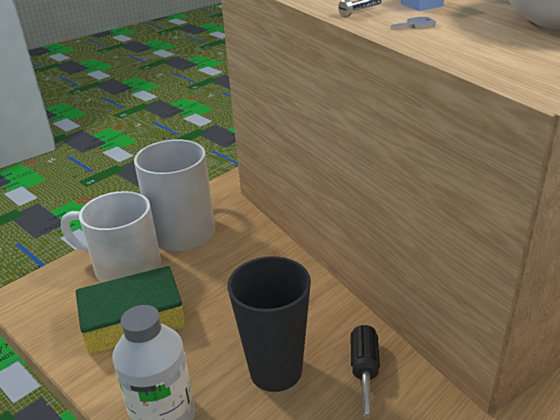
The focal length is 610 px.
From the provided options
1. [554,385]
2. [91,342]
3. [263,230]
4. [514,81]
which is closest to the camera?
[514,81]

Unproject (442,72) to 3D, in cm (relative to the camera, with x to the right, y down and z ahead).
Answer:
(12.0, -10.2, 44.8)

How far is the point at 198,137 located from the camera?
2493 millimetres

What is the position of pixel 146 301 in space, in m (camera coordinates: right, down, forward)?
(-0.137, 0.094, 0.637)

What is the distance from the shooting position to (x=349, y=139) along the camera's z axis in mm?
584

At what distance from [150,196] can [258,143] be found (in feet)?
0.479

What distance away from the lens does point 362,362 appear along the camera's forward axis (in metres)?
0.568

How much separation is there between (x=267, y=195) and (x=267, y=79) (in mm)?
166

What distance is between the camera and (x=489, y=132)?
42.7 centimetres

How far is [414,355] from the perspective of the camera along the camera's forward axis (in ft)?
1.982

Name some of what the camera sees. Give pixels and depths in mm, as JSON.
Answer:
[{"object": "key", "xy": [416, 23], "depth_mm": 527}, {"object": "screwdriver", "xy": [365, 361], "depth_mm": 568}, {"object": "sponge", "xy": [121, 297], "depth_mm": 645}, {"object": "bolt", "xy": [349, 7], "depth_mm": 552}]

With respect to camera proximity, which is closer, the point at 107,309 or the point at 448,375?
the point at 448,375

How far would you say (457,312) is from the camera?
1.734 feet

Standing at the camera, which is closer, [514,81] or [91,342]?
[514,81]

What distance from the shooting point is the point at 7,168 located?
234.9 centimetres

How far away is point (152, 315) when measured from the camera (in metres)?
0.498

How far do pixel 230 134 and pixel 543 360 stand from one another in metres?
2.047

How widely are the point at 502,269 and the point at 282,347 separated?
0.199m
